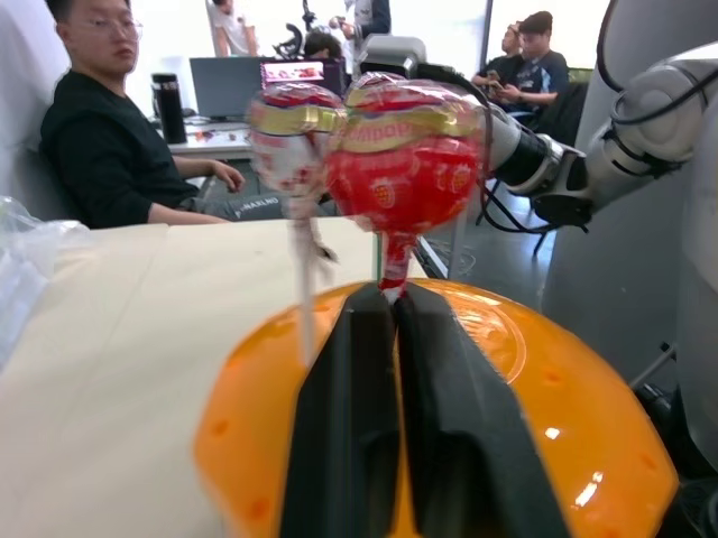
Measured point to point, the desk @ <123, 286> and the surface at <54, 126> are 56.2 cm apart.
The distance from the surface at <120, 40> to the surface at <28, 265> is 73.0 cm.
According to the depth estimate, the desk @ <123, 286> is 60.7 cm from the camera.
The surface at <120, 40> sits 99.5 cm from the camera.
